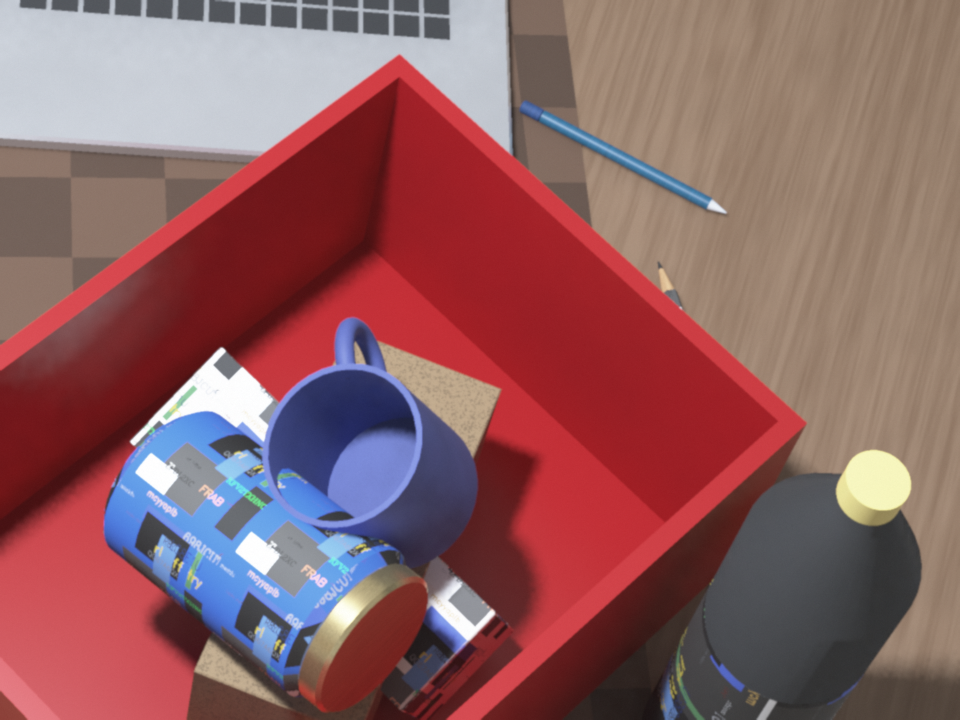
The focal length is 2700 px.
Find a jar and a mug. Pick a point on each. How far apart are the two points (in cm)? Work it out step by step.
Jar: pixel (263, 562), depth ≈ 129.6 cm
Mug: pixel (372, 453), depth ≈ 139.4 cm
Difference in the image plane ≈ 6.9 cm
Depth difference = 139.4 − 129.6 = 9.8 cm
Straight-line distance = √(difference in the image plane² + depth difference²) = √(6.9² + 9.8²) = 12.0 cm
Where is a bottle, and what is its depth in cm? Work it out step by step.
Location: (799, 600)
Opposite edges: (722, 563), (880, 648)
Size in pixels = √((880 − 722)² + (648 − 563)²) = 179 px
Physical size ≈ 8.5 cm
Depth = focal length × physical size / size in pixels = 2700 × 8.5 / 179 = 128.2 cm
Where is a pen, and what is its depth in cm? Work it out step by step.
Location: (620, 157)
Opposite edges: (521, 105), (725, 212)
Size in pixels = √((725 − 521)² + (212 − 105)²) = 230 px
Physical size ≈ 14.2 cm
Depth = focal length × physical size / size in pixels = 2700 × 14.2 / 230 = 166.7 cm
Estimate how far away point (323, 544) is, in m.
1.30
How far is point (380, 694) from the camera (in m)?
1.42
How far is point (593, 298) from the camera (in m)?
1.45
